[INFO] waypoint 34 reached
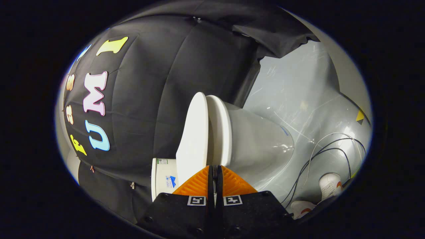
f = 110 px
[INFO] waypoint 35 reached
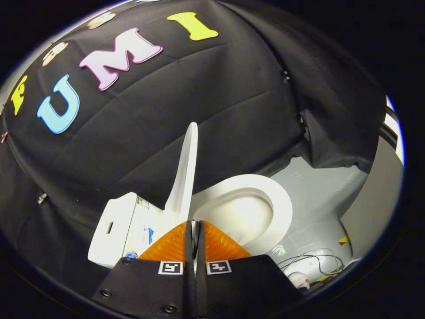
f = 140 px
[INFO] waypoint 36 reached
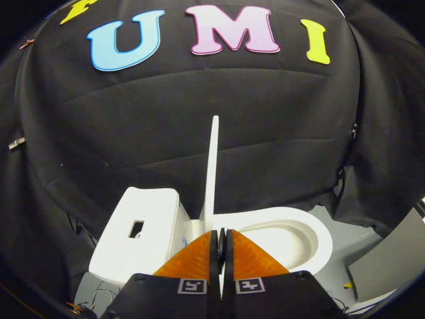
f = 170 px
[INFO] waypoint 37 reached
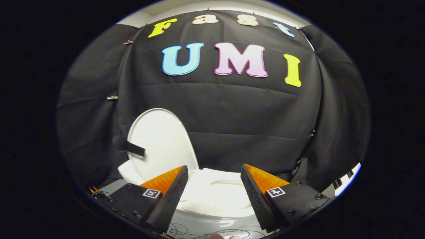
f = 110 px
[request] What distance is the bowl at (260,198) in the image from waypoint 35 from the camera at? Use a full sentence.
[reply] Judging by eye, the bowl at (260,198) in the image from waypoint 35 is 0.480 metres from the camera.
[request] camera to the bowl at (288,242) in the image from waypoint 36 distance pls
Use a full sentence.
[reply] Judging by eye, the bowl at (288,242) in the image from waypoint 36 is 0.519 metres from the camera.
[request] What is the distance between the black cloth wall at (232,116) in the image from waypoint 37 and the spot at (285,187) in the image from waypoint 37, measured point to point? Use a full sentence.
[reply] Taking depth into account, the black cloth wall at (232,116) in the image from waypoint 37 and the spot at (285,187) in the image from waypoint 37 are 0.676 metres apart.
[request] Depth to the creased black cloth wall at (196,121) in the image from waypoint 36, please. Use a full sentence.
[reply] The distance from the camera to the creased black cloth wall at (196,121) in the image from waypoint 36 is 0.659 metres.
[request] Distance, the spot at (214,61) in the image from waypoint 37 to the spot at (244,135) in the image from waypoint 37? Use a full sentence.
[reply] Between the spot at (214,61) in the image from waypoint 37 and the spot at (244,135) in the image from waypoint 37, the distance is 0.627 metres.
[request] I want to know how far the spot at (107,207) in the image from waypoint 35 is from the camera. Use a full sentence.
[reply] The spot at (107,207) in the image from waypoint 35 sits 0.470 metres from the camera.
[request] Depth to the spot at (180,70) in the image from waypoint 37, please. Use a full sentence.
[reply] The spot at (180,70) in the image from waypoint 37 has a depth from the camera of 0.648 metres.
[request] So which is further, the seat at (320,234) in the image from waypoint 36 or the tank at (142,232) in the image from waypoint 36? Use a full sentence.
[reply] Of the seat at (320,234) in the image from waypoint 36 and the tank at (142,232) in the image from waypoint 36, the camera is farther from the seat.
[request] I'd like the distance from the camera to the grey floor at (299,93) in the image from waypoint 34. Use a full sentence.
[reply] The estimated depth of the grey floor at (299,93) in the image from waypoint 34 from the camera is 0.405 metres.
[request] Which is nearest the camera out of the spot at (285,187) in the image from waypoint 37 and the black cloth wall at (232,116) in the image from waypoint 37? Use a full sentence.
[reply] Of the spot at (285,187) in the image from waypoint 37 and the black cloth wall at (232,116) in the image from waypoint 37, nearest the camera position is the spot at (285,187) in the image from waypoint 37.
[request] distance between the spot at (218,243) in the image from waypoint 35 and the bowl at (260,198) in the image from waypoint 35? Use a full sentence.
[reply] The bowl at (260,198) in the image from waypoint 35 lies at a distance from the spot at (218,243) in the image from waypoint 35 of about 0.430 metres.
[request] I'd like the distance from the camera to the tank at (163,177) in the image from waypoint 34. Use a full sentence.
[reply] The depth of the tank at (163,177) in the image from waypoint 34 is 0.434 metres.
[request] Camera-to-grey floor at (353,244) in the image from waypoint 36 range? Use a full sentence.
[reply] The picture puts the grey floor at (353,244) in the image from waypoint 36 at a depth of 0.676 metres.
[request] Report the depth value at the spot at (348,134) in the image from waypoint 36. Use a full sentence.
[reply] Measured from the camera, the spot at (348,134) in the image from waypoint 36 is 0.799 metres away.
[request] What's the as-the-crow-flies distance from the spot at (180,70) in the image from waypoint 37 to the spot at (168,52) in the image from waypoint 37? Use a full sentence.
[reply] Going straight from the spot at (180,70) in the image from waypoint 37 to the spot at (168,52) in the image from waypoint 37 covers 0.229 metres.
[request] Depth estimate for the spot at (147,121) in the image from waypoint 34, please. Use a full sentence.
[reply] Along the camera's viewing axis, the spot at (147,121) in the image from waypoint 34 is 0.637 metres out.
